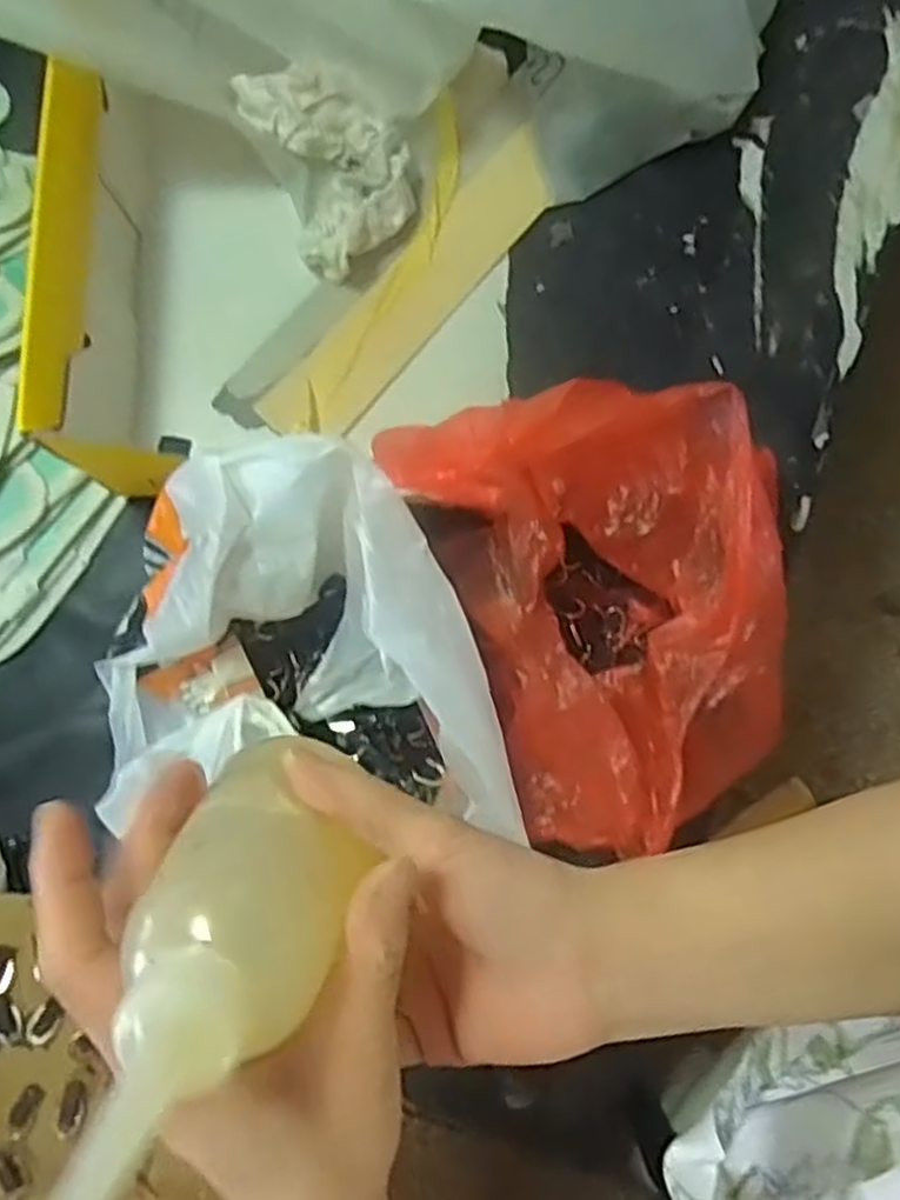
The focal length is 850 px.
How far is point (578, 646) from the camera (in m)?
0.369
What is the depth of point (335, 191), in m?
0.494
